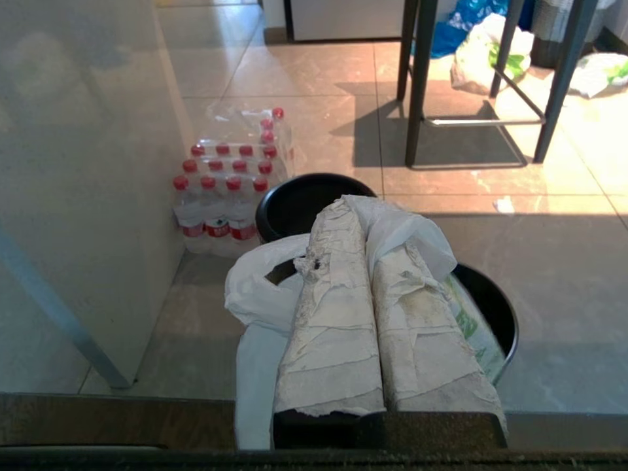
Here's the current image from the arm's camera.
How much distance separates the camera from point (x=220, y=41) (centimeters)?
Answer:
Estimated at 217.1 centimeters.
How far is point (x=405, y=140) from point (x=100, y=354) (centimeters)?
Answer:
Looks like 108.6 centimeters.
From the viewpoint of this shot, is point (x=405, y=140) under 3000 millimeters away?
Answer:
Yes
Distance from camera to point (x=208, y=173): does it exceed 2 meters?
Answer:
No
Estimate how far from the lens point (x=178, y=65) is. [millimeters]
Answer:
Maybe 1978 millimeters.
